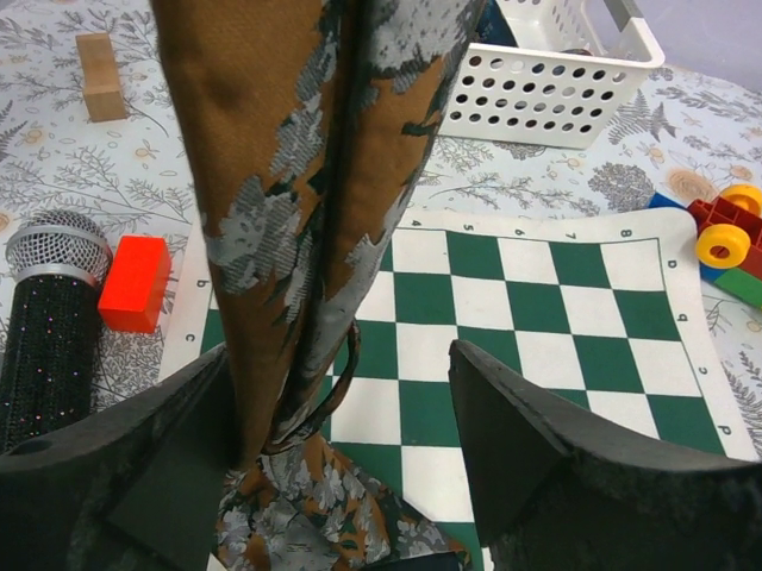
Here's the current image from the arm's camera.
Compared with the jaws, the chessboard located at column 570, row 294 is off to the right.
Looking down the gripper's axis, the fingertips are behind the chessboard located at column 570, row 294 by 13.2 cm.
